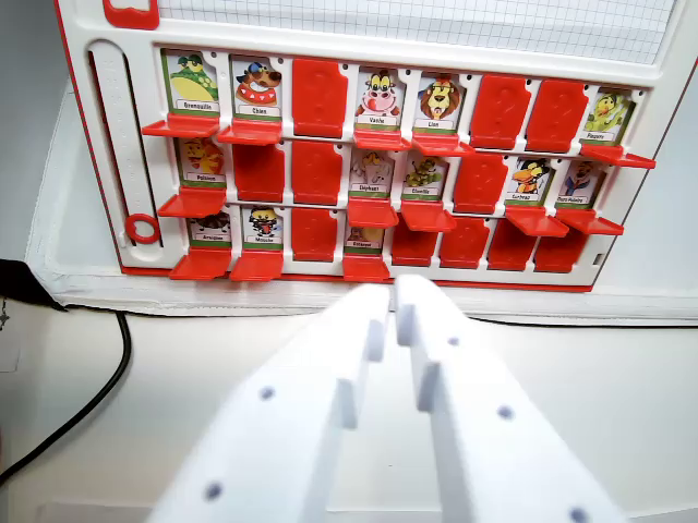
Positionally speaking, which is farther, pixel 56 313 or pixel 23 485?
pixel 56 313

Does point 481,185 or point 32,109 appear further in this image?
point 32,109

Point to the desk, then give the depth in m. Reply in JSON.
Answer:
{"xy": [611, 380], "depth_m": 0.270}

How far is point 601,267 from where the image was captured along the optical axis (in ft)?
0.84

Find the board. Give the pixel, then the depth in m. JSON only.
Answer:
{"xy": [360, 49], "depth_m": 0.185}

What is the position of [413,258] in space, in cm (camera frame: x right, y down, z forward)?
(4.1, 0.7, 24.6)

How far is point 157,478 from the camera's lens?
22.5 centimetres

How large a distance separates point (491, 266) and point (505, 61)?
124mm

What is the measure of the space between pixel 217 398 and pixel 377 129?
0.20m

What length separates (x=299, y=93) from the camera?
0.19m

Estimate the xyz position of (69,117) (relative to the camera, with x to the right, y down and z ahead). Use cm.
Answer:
(-22.0, -10.2, 29.5)

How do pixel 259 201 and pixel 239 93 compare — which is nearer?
pixel 239 93

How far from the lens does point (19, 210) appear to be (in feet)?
0.85

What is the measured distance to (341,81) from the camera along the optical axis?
0.19 meters

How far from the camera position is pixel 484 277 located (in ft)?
0.84

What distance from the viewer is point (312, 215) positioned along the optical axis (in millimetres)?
228

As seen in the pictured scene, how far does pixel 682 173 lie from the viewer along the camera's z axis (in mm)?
252

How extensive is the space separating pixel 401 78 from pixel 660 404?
0.948ft
